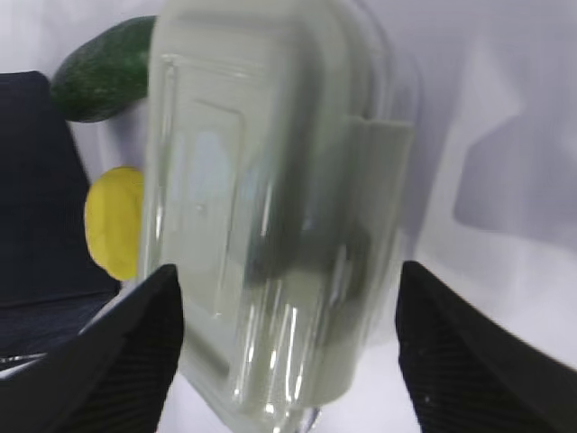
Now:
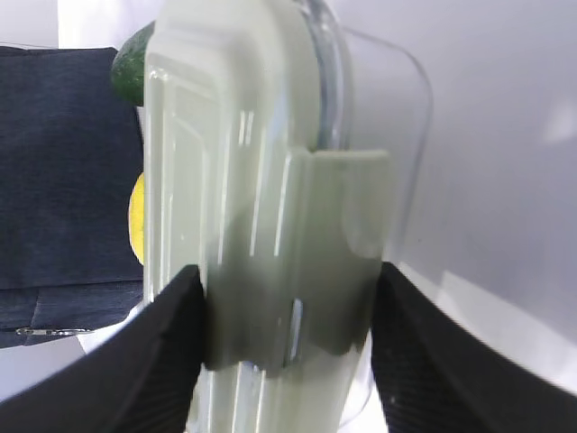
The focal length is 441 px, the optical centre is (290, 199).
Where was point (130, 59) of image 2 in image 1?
[76, 72]
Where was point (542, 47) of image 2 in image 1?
[451, 27]
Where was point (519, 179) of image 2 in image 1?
[445, 127]
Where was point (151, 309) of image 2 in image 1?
on the gripper
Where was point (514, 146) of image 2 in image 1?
[438, 103]
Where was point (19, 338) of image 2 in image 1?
out of view
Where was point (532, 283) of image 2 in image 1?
[463, 204]
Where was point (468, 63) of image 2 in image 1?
[397, 45]
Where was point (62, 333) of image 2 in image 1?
[12, 358]
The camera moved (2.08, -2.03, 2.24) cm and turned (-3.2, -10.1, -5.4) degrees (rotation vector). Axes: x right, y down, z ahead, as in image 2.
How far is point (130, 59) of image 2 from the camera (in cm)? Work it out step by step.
In image 1: (76, 72)
Lens distortion: small
With the camera's turn undone = (76, 72) rotated by (3.2, 10.1, 5.4) degrees = (175, 39)
Disparity in x = 175 - 130 = 45 px
Pixels from centre = 175 - 290 = -115 px
Depth = (focal length * move right - pixels from centre * move ahead) / disparity = (441 * 2.08 - (-115) * 2.24) / 45 = (917.28 - (-257.6)) / 45 = 1174.88 / 45 = 26.1 cm
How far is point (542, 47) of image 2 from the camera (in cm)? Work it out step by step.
In image 1: (451, 27)
Lens distortion: small
With the camera's turn undone = (451, 27) rotated by (3.2, 10.1, 5.4) degrees = (571, 2)
Disparity in y = 2 - 47 = -45 px
Pixels from centre = 2 - 199 = -197 px
Depth = (focal length * move down - pixels from centre * move ahead) / disparity = (441 * (-2.03) - (-197) * 2.24) / (-45) = (-895.23 - (-441.28)) / (-45) = -453.95 / (-45) = 10.1 cm
